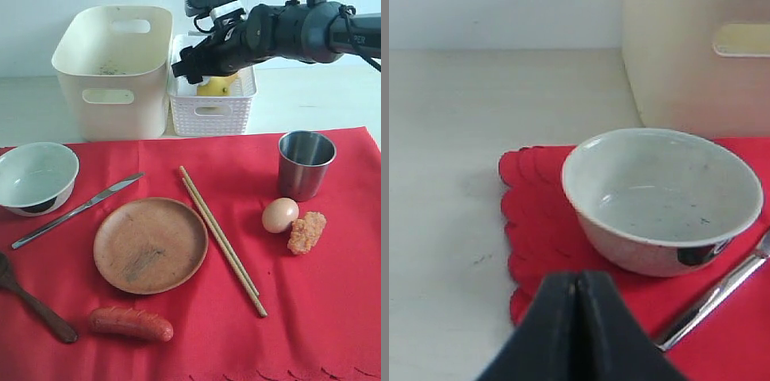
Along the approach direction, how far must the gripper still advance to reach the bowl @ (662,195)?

Around 27.0 centimeters

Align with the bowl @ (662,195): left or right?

Right

